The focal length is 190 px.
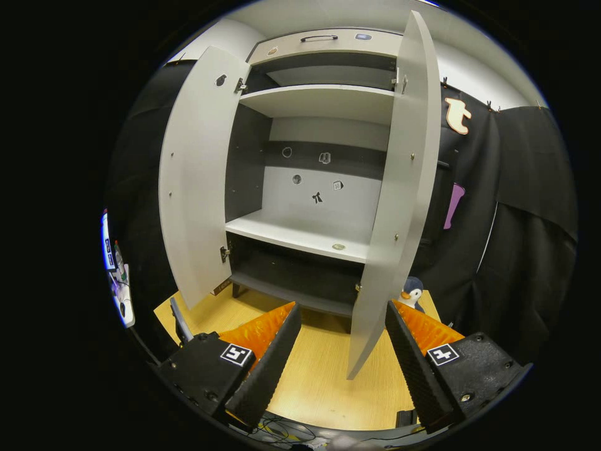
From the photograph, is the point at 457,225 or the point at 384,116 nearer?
the point at 384,116

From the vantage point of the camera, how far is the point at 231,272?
0.649 m

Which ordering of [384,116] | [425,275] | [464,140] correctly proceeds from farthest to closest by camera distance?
1. [425,275]
2. [464,140]
3. [384,116]

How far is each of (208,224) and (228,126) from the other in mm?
346

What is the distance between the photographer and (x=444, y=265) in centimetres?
82.2

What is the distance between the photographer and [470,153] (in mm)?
589

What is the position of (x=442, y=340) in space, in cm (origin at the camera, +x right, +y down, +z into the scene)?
(7.5, 7.3, 6.2)

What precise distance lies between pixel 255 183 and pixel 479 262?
128.4 cm

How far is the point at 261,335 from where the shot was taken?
98 millimetres

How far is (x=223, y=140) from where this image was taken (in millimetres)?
475

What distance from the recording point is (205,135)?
397 mm

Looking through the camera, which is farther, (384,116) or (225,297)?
(225,297)

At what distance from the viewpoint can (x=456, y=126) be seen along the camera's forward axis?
1.859ft

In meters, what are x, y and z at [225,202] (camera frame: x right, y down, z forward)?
(-0.252, -0.088, 0.585)

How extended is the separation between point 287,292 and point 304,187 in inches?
16.72

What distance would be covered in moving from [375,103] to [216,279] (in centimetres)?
74.5

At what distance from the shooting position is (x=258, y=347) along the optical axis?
0.273 ft

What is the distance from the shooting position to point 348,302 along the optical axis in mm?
520

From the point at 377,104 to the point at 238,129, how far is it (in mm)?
428

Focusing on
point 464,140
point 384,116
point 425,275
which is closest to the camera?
point 384,116

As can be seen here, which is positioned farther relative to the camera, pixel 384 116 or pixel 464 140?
pixel 464 140

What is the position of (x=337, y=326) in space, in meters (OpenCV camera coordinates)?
(0.113, 0.393, 0.561)

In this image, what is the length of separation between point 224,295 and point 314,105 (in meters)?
0.837
